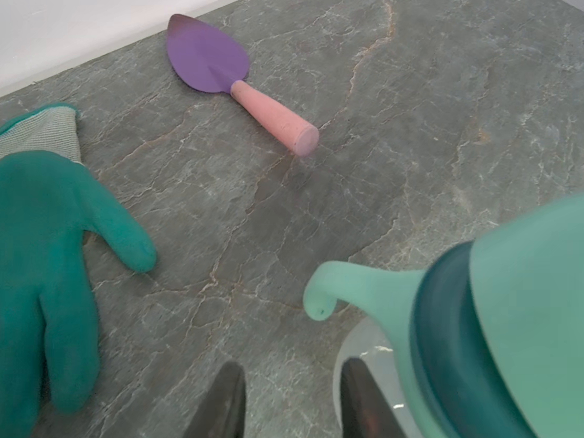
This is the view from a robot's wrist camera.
<question>Which one's nearer, the point at (x=577, y=57) or the point at (x=361, y=220)?</question>
<answer>the point at (x=361, y=220)</answer>
<question>Which is farther out, the point at (x=250, y=158) or the point at (x=319, y=360)?</question>
<answer>the point at (x=250, y=158)</answer>
<question>How far from the point at (x=577, y=57) is the point at (x=466, y=76), in inches?</question>
<answer>6.2 in</answer>
<question>Does the point at (x=286, y=33) appear closer to the camera than the point at (x=409, y=213) in this picture? Reply YES or NO.</question>
<answer>NO</answer>
<question>At what distance from the camera does the point at (x=466, y=76) appear, in inches?</question>
<answer>14.7 in</answer>
<question>distance the point at (x=286, y=33) and the point at (x=319, y=360)
[inches]</question>
<answer>12.4 in</answer>
